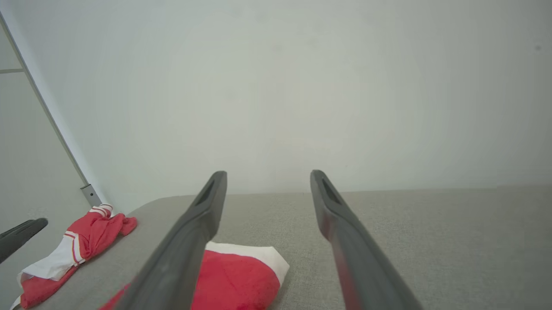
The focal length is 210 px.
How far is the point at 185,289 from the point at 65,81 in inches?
44.15

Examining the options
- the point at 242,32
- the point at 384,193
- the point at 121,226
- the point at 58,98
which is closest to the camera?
the point at 384,193

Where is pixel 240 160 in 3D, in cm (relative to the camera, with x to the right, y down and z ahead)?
(-10.8, -3.3, 62.0)

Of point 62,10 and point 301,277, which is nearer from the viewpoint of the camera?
point 301,277

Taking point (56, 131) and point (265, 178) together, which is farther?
point (56, 131)

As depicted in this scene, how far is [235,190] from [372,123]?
43.6 centimetres

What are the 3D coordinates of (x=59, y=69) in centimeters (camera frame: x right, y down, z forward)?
(-82.7, -38.7, 74.9)

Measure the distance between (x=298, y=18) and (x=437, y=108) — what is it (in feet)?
1.114

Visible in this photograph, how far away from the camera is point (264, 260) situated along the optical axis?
21.4 centimetres

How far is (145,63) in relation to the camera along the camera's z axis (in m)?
0.611

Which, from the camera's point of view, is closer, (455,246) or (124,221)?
(455,246)

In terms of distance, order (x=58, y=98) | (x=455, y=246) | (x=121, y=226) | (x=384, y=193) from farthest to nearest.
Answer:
1. (x=58, y=98)
2. (x=121, y=226)
3. (x=384, y=193)
4. (x=455, y=246)

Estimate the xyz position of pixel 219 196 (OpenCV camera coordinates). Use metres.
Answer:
(-0.026, 0.011, 0.095)

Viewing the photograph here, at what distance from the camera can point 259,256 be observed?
0.217 m

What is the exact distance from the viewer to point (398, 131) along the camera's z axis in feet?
1.468

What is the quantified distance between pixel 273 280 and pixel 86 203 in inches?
42.90

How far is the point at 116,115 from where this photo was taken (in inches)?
28.88

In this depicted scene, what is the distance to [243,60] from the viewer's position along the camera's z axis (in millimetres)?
507

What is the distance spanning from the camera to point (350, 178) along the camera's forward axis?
1.721ft

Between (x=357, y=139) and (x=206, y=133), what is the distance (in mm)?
425

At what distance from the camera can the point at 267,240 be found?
312 mm

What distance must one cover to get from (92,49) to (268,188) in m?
0.739

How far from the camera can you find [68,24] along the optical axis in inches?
25.68
